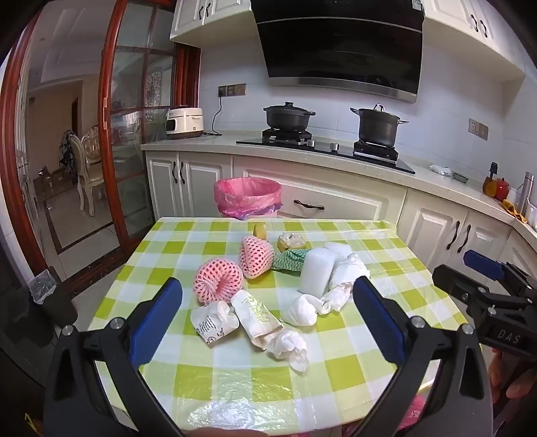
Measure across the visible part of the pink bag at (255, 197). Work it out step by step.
Actual size ≈ 23.3 cm
Edge pixels: (214, 200), (280, 196)
Apparent size = sqrt((280 - 214)^2 + (200 - 196)^2) = 66 px
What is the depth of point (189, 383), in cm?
21.5
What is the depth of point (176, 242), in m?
0.531
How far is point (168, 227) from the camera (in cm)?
60.2
